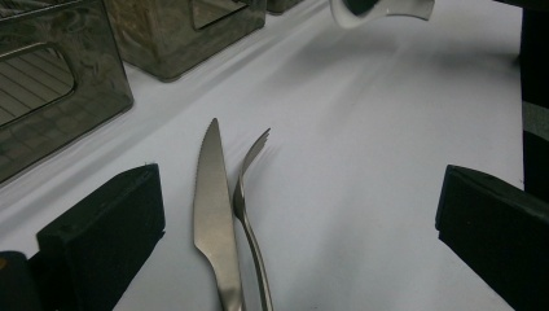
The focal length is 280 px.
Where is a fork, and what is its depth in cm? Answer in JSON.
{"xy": [238, 202], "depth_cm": 15.8}
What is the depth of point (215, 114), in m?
0.212
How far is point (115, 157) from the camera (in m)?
0.177
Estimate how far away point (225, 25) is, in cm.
25.7
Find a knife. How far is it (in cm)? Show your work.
Pixel: (214, 226)
Opposite edges: (192, 219), (232, 214)
Size in the image = sqrt((232 - 192)**2 + (219 - 214)**2) = 40 px
Actual size ~ 2.1 cm
Depth = focal length * actual size / size in the image = 280 * 2.1 / 40 = 14.7 cm
